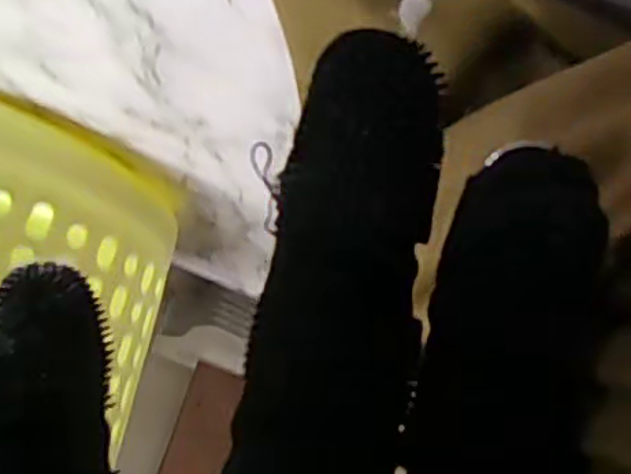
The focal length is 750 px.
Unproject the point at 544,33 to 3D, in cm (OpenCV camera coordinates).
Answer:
(5.3, -4.7, 16.5)

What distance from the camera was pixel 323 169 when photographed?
3.33 inches

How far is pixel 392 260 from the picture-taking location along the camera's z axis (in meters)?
0.085

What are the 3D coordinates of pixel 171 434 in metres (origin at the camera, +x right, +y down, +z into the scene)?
(-0.100, 0.143, 0.573)

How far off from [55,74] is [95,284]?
0.093 m

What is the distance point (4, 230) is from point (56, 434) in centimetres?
23.5

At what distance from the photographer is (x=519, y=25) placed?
0.543ft

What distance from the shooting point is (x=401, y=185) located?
0.084 metres

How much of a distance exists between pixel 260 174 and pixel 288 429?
0.256m

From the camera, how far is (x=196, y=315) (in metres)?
0.589

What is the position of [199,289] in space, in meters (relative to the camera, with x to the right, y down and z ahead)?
(-0.083, 0.039, 0.587)

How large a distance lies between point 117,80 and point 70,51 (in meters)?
0.018

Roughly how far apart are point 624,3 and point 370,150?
0.351ft

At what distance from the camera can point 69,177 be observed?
1.119 feet

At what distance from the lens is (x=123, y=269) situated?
36.0 centimetres

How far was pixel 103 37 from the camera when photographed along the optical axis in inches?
10.34

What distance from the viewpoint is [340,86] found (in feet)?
0.279

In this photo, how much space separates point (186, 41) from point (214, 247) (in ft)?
0.770
